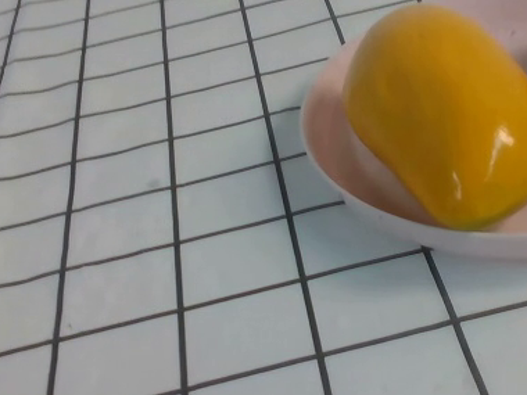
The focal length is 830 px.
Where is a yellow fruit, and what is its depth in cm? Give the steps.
Pixel: (441, 103)
Edges: (389, 169), (512, 56)
Apparent span = √((512 - 389)² + (169 - 56)²) = 167 px
Physical span ≈ 6.2 cm
Distance = focal length · physical span / apparent span = 830 · 6.2 / 167 = 30.8 cm
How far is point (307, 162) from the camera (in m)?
0.368
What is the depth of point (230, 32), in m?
0.473
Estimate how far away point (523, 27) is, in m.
0.406
